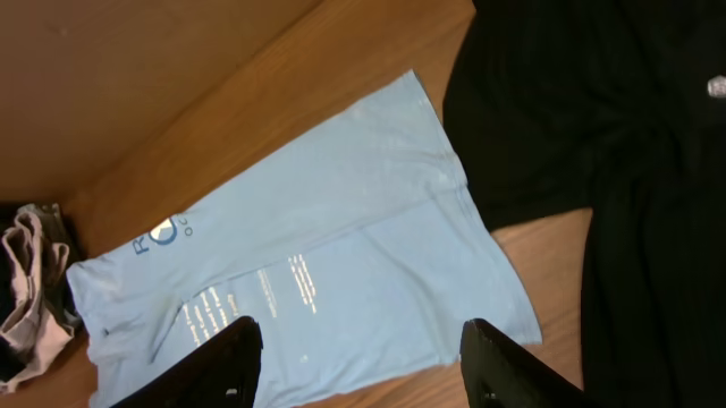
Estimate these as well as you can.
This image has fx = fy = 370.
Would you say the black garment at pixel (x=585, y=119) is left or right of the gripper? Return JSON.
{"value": "right"}
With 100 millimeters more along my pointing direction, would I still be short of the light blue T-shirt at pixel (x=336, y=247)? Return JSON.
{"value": true}
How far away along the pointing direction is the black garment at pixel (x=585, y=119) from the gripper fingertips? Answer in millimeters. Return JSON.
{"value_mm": 325}
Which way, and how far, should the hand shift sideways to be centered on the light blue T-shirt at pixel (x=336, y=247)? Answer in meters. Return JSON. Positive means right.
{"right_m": -0.034}
